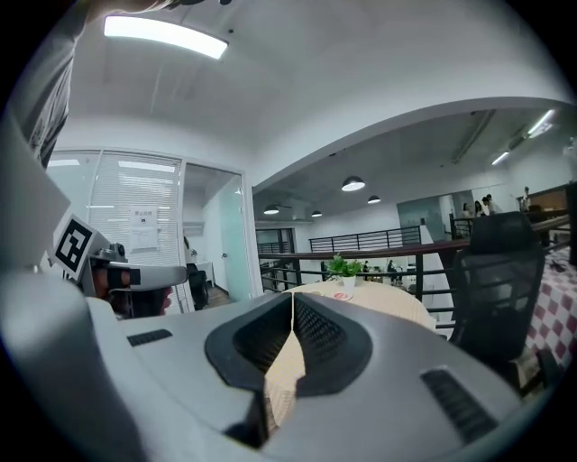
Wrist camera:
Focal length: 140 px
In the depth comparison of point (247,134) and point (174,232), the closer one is point (174,232).
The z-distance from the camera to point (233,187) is 7.5 feet.
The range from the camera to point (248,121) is 7.5 feet.
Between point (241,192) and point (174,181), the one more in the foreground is point (174,181).
